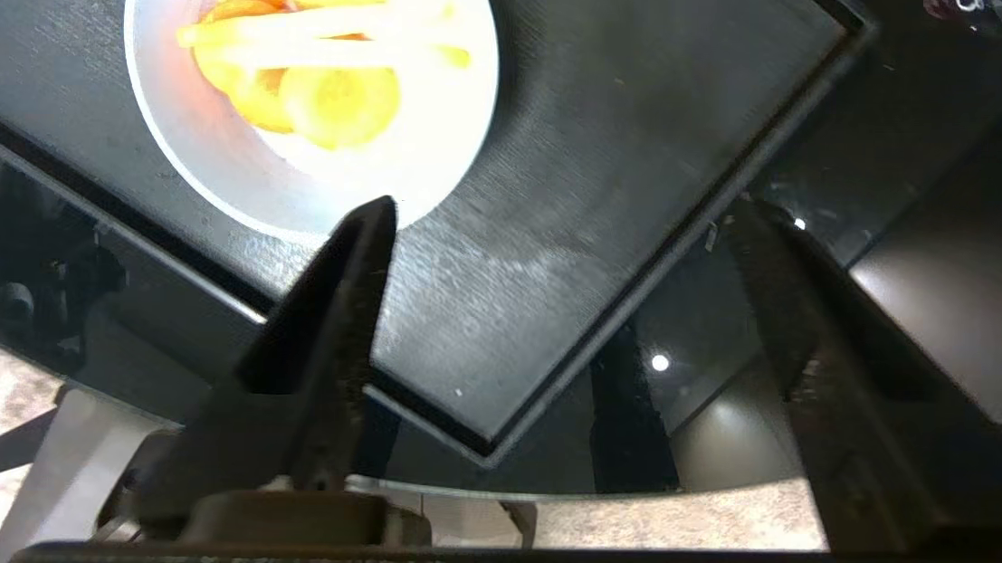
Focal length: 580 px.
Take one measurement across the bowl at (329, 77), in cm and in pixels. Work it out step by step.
Real span: about 12.7 cm
Endpoints: (130, 77), (497, 77)
Apparent span = 497 - 130 = 367 px
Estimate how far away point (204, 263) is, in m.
0.263
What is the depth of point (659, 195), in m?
0.248
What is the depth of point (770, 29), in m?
0.229
